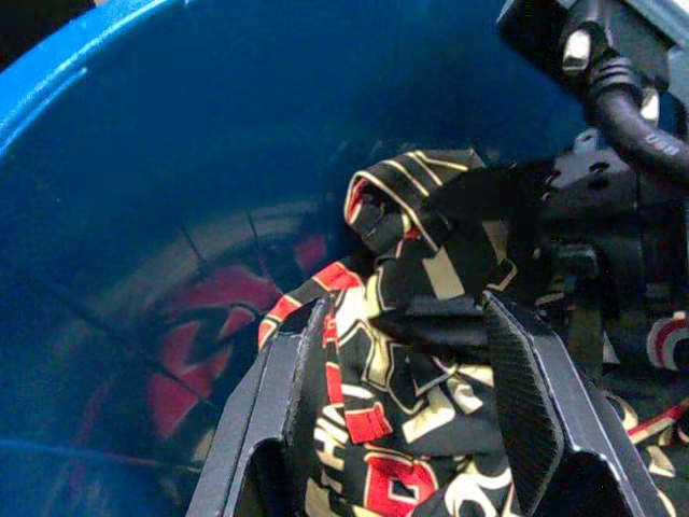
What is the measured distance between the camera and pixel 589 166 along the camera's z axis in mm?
148

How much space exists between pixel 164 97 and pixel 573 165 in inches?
5.57

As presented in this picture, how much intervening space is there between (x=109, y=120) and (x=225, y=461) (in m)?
0.108

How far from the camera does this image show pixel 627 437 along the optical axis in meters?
0.067

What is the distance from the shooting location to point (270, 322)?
0.824 ft

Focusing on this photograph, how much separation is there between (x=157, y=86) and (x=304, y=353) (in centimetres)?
10.5

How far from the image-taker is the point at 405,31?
196mm

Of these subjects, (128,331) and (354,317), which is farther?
(354,317)

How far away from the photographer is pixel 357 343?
0.242 m

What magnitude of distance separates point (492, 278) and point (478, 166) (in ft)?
0.223

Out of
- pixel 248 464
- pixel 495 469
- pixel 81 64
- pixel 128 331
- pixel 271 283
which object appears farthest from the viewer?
pixel 271 283

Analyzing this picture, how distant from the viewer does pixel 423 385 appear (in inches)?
8.68

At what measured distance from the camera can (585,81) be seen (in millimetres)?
106

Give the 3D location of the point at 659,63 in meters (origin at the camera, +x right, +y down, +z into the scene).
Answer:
(0.077, -0.049, 0.108)

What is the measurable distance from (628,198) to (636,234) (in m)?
0.011

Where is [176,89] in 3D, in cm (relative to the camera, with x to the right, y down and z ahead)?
(-5.6, -5.7, 14.4)

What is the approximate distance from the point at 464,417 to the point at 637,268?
0.107 meters

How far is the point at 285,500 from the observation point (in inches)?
3.01

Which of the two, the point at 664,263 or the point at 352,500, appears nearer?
the point at 664,263

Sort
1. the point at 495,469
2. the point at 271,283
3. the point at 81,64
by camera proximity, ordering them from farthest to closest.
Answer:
the point at 271,283
the point at 495,469
the point at 81,64

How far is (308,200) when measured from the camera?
236 millimetres

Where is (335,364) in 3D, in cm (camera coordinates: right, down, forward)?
(-0.6, 5.5, 23.6)
